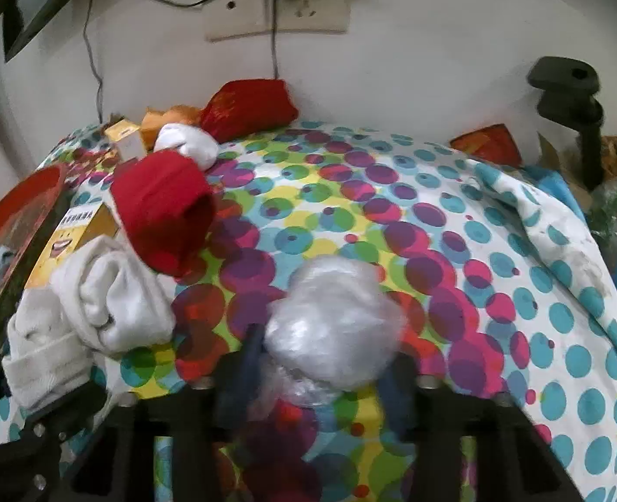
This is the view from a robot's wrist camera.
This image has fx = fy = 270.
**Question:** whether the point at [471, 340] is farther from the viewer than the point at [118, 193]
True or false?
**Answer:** False.

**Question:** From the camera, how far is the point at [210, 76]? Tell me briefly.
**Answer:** The point at [210, 76] sits about 27.4 centimeters away.

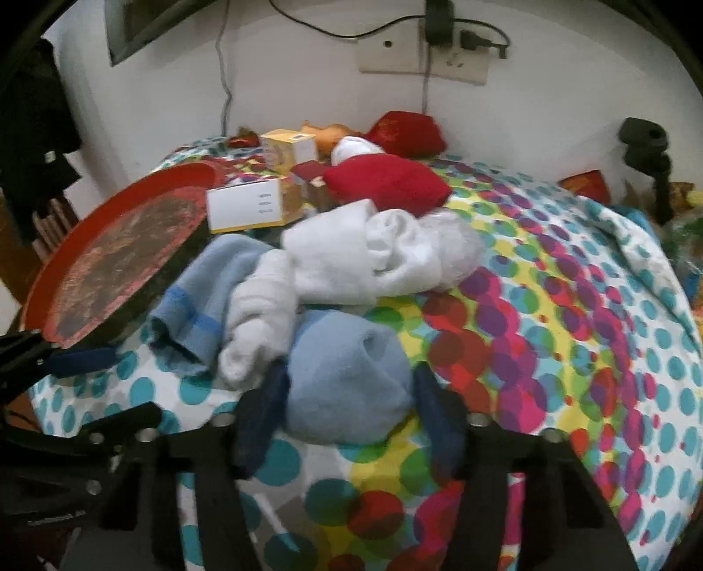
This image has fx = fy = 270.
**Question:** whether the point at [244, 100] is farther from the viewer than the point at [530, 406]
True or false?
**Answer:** True.

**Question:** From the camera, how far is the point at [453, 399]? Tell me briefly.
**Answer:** The point at [453, 399] sits about 8.7 centimeters away.

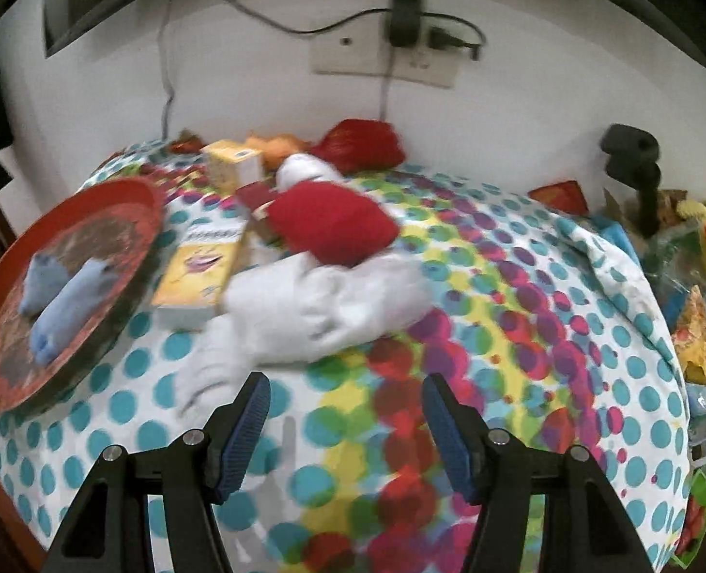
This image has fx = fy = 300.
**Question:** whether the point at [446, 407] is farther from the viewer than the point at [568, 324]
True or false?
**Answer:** False.

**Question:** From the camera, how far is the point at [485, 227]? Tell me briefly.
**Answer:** The point at [485, 227] sits about 27.8 centimeters away.

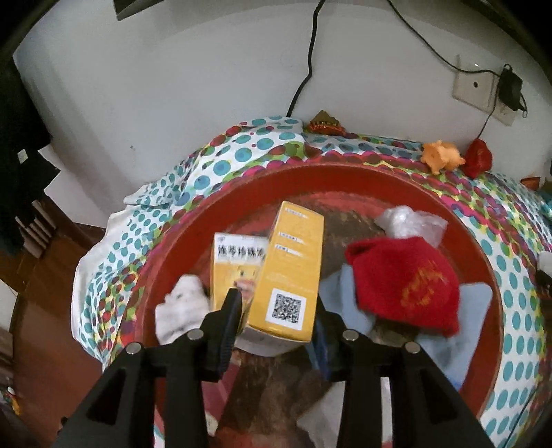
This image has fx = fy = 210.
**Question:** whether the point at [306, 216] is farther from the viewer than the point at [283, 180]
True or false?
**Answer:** False.

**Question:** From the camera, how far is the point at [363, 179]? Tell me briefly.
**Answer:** The point at [363, 179] sits about 21.4 centimeters away.

